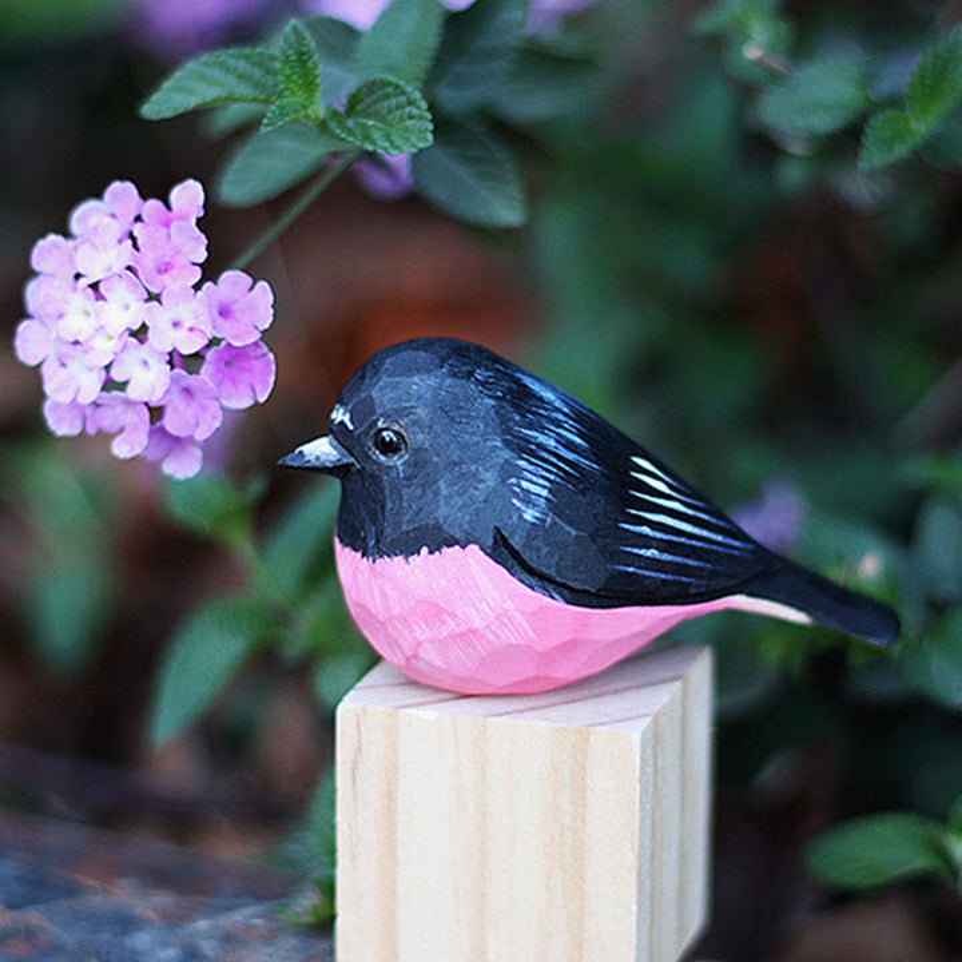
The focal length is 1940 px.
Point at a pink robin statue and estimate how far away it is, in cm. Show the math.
Location: (527, 531)
Edges: (297, 450), (885, 643)
Apparent span = √((885 - 297)² + (643 - 450)²) = 619 px
Physical span ≈ 8.9 cm
Distance = focal length × physical span / apparent span = 1940 × 8.9 / 619 = 27.9 cm
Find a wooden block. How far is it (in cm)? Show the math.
Location: (525, 818)
Edges: (338, 847), (710, 786)
Apparent span = √((710 - 338)² + (847 - 786)²) = 377 px
Physical span ≈ 5.5 cm
Distance = focal length × physical span / apparent span = 1940 × 5.5 / 377 = 28.3 cm
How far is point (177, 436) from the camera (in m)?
0.277
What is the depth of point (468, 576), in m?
0.273
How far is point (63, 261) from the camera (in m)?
0.276
